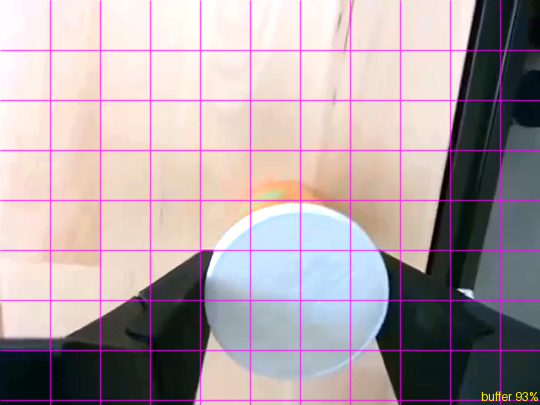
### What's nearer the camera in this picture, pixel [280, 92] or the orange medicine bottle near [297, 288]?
The nearer one is the orange medicine bottle near [297, 288].

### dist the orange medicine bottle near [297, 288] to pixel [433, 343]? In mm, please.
Close to 30 millimeters.

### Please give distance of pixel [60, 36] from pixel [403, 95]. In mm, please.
138 millimeters or so.

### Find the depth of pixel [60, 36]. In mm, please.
It's 139 millimeters away.

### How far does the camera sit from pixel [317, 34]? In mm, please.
Roughly 144 millimeters.

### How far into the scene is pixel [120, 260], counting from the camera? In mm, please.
156 millimeters, roughly.

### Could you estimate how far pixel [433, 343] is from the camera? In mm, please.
About 71 millimeters.

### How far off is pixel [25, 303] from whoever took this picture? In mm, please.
The camera is 157 millimeters from pixel [25, 303].

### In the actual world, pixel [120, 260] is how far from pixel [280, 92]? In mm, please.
roughly 98 millimeters

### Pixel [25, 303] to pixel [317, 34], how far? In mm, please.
My estimate is 169 millimeters.

